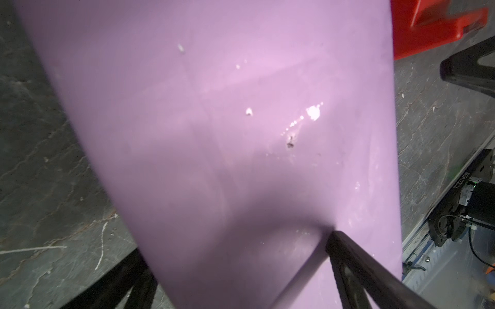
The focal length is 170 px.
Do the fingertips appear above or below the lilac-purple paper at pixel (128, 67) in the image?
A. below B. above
A.
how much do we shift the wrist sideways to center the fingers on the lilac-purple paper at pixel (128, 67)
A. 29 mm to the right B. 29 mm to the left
B.
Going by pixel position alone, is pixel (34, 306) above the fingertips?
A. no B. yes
A.
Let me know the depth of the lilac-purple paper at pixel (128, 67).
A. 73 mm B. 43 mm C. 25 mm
B.
